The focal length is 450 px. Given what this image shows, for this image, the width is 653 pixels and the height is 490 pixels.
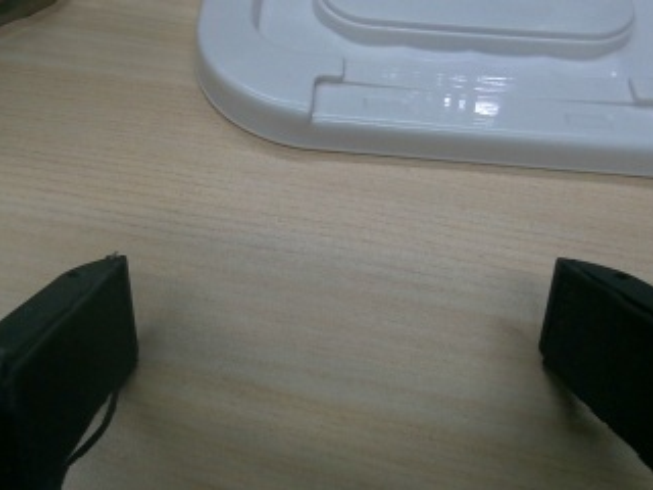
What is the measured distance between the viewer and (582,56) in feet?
0.441

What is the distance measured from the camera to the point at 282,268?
10.6cm

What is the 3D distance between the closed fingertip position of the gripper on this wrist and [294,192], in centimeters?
2.3

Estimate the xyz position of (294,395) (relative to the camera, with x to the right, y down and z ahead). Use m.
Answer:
(-0.007, 0.031, 0.093)

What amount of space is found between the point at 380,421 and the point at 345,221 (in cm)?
4.8

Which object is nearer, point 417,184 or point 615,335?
point 615,335

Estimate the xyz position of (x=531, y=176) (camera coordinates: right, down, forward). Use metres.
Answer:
(0.055, -0.018, 0.123)

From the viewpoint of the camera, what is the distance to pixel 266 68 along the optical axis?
0.393 ft

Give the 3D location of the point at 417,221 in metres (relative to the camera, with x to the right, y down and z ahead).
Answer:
(0.023, -0.006, 0.114)

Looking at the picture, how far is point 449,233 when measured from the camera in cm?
11.3

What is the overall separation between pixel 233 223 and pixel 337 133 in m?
0.036

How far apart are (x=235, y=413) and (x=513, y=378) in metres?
0.059

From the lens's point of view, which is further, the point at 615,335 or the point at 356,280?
the point at 356,280

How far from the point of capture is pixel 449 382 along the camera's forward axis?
0.096 meters

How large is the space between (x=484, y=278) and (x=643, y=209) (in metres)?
0.050

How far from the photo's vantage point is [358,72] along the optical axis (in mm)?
125

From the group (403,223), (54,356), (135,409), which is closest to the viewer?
(54,356)

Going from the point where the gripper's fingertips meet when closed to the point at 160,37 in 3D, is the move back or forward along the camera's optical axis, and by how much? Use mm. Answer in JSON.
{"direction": "forward", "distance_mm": 30}

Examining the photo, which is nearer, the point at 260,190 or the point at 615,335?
the point at 615,335

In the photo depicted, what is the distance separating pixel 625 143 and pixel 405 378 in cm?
8.4

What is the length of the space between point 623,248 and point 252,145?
9.9cm

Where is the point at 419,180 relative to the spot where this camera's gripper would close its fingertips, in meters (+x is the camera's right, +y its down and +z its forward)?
(0.023, -0.024, 0.008)

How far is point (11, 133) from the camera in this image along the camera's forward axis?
121mm

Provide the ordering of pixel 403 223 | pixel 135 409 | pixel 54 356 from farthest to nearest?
pixel 403 223 → pixel 135 409 → pixel 54 356

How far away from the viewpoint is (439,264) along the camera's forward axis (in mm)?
109

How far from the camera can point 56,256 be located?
10.4cm

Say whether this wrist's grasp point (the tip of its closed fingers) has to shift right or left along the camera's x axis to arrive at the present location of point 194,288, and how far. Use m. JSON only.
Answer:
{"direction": "left", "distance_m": 0.032}
